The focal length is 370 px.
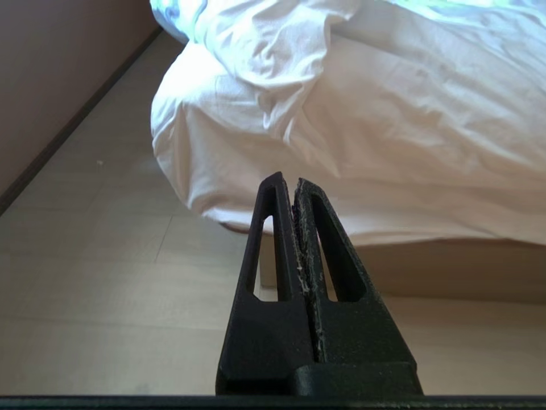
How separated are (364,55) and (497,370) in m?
0.753

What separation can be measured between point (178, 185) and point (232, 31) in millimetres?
300

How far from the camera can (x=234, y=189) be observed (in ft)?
2.240

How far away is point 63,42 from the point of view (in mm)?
1462

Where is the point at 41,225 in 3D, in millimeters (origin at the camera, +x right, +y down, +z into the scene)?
(-719, 65, 1137)

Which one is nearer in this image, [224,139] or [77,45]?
[224,139]

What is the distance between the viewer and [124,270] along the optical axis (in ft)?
3.313

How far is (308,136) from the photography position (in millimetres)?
572

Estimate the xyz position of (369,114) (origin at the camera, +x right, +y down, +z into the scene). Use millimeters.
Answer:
(138, -129, 539)

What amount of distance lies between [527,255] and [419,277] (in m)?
0.226

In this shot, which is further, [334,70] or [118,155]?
[118,155]

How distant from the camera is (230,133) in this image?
62.2 cm

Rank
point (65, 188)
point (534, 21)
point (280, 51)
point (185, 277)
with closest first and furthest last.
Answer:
point (280, 51)
point (534, 21)
point (185, 277)
point (65, 188)

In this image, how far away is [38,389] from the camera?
0.781m

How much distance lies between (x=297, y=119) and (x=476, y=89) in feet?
0.839

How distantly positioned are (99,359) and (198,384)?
0.787 feet

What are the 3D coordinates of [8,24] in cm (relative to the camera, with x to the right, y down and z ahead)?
(-85.8, -58.4, 118.8)

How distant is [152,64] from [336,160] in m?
1.772

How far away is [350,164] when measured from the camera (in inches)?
22.97

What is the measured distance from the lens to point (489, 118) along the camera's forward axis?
52.6 cm

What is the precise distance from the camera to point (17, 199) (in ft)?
4.027

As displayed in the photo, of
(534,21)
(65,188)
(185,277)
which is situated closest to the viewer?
(534,21)

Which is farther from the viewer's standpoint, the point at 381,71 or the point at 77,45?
the point at 77,45
